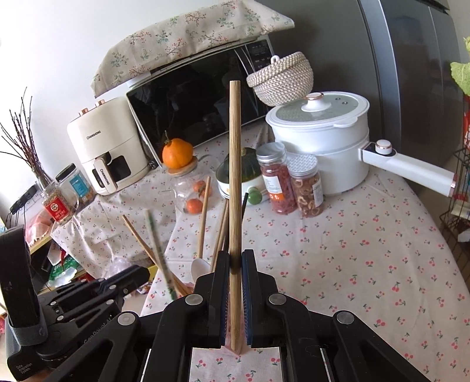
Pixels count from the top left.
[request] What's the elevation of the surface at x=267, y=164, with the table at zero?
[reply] Its height is 5.0 inches.
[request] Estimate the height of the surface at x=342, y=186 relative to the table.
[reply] Its height is 1.2 inches.
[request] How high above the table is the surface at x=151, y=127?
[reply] Its height is 9.4 inches.
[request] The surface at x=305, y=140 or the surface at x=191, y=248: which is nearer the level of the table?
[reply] It's the surface at x=191, y=248.
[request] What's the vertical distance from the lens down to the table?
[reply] The camera is at 12.8 inches.
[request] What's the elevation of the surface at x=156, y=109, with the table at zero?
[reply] It's 11.0 inches up.
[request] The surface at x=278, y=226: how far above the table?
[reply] It's 0.0 inches up.
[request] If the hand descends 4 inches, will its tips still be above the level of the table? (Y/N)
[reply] Y
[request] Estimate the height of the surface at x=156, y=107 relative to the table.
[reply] Its height is 11.2 inches.
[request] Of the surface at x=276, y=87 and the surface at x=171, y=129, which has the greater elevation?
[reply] The surface at x=276, y=87 is higher.
